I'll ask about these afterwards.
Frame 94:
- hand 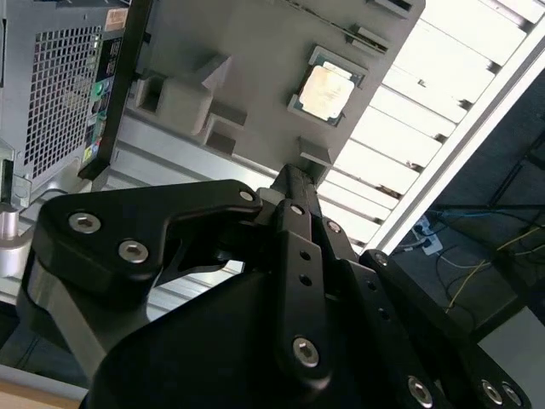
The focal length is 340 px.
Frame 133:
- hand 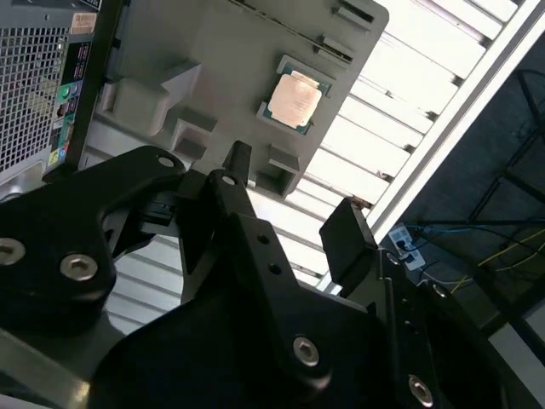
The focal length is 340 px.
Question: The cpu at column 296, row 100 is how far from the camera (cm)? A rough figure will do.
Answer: 32 cm

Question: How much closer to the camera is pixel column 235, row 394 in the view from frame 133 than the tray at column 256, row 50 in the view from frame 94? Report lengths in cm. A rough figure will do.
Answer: 26 cm

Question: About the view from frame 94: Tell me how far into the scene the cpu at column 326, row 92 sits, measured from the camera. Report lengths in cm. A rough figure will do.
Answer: 32 cm

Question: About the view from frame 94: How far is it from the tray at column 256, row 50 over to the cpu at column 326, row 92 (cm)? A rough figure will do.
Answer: 8 cm

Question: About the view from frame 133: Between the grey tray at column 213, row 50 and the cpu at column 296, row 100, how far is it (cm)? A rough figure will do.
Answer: 9 cm

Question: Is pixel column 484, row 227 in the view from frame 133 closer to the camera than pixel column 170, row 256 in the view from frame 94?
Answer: No

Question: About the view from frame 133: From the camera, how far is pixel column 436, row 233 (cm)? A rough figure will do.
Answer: 135 cm

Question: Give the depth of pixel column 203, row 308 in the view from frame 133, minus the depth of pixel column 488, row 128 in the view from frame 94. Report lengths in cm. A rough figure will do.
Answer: -28 cm

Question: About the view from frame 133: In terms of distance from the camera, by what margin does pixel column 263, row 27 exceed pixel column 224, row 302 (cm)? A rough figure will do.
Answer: 23 cm

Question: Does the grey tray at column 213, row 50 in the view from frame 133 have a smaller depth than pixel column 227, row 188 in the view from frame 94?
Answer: No

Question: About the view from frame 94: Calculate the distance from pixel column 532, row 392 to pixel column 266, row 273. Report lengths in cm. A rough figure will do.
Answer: 191 cm

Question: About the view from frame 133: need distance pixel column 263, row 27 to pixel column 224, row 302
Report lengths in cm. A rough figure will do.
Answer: 30 cm

